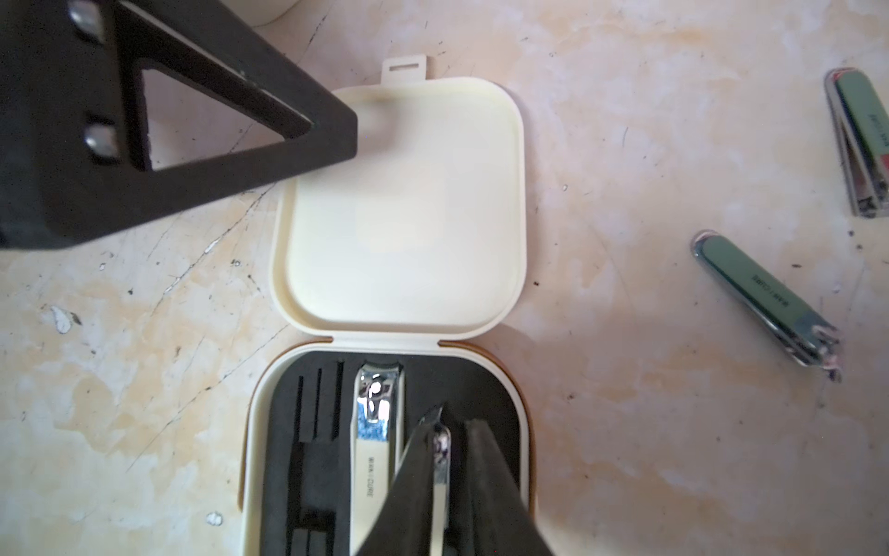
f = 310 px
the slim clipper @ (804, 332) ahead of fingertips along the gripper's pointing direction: 3 cm
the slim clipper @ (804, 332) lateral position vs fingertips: Right by 13 cm
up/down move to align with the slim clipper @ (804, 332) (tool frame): Up by 2 cm
